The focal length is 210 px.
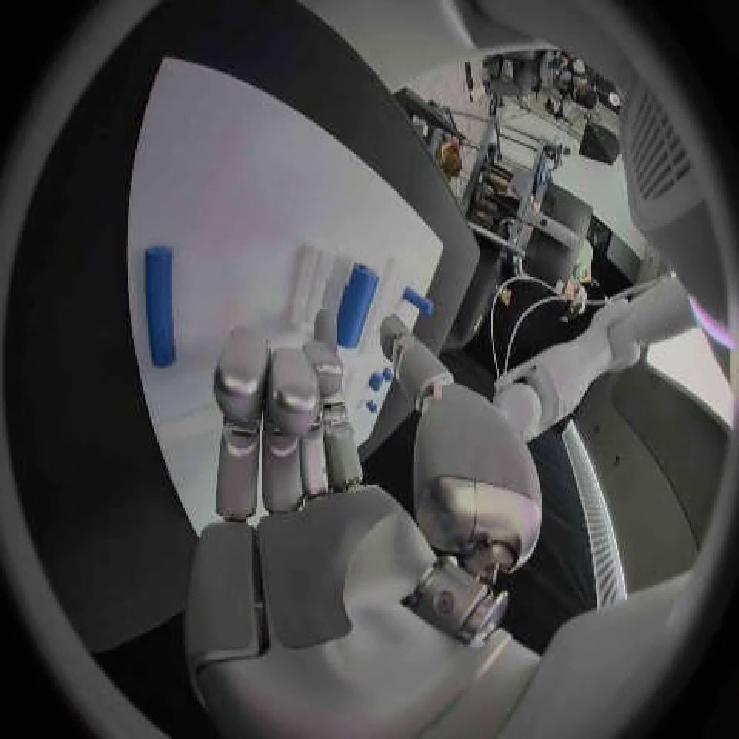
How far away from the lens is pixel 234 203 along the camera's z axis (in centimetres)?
8.6

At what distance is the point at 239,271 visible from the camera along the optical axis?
0.107 m

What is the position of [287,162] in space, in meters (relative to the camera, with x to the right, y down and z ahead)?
(-0.045, -0.098, 0.095)

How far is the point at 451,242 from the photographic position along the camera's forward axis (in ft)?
1.112

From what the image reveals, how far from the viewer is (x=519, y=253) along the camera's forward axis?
89.0 centimetres

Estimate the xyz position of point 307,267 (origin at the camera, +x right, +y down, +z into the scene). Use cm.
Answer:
(-4.2, -6.1, 14.5)

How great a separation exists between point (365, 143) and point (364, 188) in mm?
30

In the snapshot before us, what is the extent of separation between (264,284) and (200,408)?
0.286 ft

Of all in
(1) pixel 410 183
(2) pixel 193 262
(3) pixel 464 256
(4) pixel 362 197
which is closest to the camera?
(2) pixel 193 262

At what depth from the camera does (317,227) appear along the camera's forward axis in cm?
13.5

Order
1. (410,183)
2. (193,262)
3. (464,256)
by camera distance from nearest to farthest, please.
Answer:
(193,262)
(410,183)
(464,256)

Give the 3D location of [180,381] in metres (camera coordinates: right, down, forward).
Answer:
(-0.119, 0.007, 0.104)

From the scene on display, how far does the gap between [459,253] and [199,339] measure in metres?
0.471

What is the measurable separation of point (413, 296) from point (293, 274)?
173 mm

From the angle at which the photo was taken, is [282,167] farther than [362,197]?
No

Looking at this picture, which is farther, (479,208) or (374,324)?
(479,208)

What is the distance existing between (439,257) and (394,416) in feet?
1.417

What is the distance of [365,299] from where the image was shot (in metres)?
0.169

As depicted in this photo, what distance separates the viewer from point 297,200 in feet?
0.372

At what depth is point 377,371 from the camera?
0.331 metres

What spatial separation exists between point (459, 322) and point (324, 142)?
56.33 inches

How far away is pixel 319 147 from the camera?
0.102 metres

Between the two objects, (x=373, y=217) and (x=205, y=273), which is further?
(x=373, y=217)
